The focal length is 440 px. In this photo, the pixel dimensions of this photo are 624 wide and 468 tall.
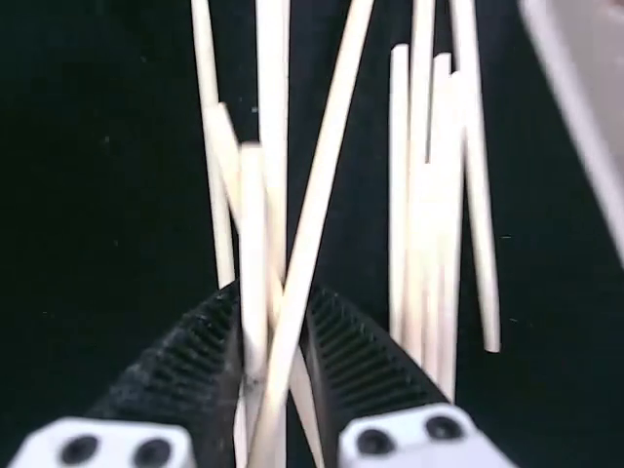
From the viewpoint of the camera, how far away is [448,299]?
0.166m

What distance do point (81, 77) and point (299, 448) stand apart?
144 millimetres

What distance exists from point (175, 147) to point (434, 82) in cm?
9.2

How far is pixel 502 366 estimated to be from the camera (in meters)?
0.174

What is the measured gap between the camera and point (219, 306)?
116 mm

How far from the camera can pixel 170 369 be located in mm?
94

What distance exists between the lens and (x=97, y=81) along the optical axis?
0.464 ft

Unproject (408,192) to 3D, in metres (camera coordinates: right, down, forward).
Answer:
(0.031, -0.015, 0.159)

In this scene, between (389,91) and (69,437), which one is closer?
(69,437)

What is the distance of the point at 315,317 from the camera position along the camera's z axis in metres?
0.118

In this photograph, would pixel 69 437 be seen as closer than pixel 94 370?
Yes

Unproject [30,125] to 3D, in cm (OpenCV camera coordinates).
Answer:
(-9.3, -3.5, 14.1)

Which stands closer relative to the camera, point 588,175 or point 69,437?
point 69,437

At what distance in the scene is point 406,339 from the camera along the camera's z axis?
0.165m

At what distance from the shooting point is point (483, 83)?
157 millimetres

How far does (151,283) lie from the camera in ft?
0.501

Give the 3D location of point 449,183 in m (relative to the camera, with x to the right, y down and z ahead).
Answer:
(0.047, -0.018, 0.160)

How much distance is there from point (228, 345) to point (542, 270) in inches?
5.02

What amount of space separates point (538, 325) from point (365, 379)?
0.110 metres

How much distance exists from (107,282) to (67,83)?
0.066 metres

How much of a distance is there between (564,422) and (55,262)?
20.4 centimetres
